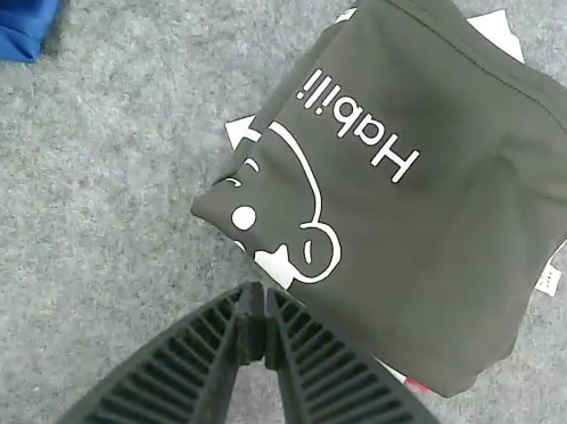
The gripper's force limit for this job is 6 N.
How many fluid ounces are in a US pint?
There are 16 US fluid ounces in a US pint.
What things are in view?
A dark folded cloth item with a white print, part of a blue object, a grey surface and black ribbed gripper fingers are in view.
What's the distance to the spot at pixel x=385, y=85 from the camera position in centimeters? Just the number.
25.3
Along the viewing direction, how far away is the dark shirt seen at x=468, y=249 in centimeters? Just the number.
24.2
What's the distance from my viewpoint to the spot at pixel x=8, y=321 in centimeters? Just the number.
27.0
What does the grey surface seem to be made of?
It seems to be made of a felt-like or carpet-like material.
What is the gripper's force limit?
6 N
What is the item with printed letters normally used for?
It looks like a garment, which is normally used for wearing.
